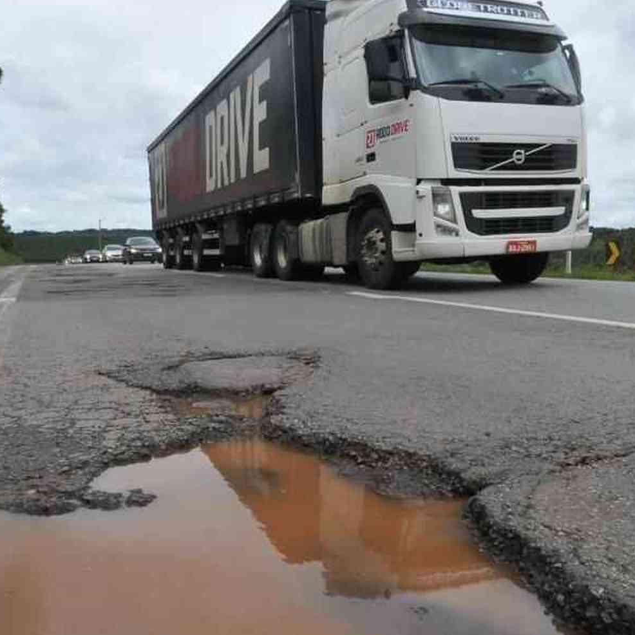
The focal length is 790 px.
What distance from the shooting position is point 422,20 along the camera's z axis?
8677 millimetres

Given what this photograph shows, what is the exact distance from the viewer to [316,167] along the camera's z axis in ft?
36.8

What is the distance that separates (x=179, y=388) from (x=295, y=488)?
1629 mm

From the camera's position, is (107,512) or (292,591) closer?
(292,591)

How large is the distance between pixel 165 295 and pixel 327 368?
621cm

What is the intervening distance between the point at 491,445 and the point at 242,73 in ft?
38.8

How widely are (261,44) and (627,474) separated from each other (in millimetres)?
11158

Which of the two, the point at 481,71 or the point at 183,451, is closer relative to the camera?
the point at 183,451

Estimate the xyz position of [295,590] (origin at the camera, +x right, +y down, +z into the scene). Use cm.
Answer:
(-5, 64, 185)

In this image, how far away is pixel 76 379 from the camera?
435cm

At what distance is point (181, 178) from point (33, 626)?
18263 mm

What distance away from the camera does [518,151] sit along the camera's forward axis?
347 inches

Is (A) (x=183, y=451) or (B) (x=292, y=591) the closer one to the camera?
(B) (x=292, y=591)

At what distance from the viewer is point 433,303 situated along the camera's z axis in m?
7.88

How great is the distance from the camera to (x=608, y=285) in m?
10.4

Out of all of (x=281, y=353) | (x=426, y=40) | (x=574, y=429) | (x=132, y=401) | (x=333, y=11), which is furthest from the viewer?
(x=333, y=11)

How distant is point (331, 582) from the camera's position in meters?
1.89

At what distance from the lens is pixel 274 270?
1394 centimetres

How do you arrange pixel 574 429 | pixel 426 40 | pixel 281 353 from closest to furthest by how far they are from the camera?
pixel 574 429 → pixel 281 353 → pixel 426 40

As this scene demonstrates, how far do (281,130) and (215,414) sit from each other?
29.0 ft

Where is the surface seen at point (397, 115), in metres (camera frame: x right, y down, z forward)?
(0.91, -2.28, 8.97)

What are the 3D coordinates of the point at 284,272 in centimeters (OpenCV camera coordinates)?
(-53, -74, 1302)

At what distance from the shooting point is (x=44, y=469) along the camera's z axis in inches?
108
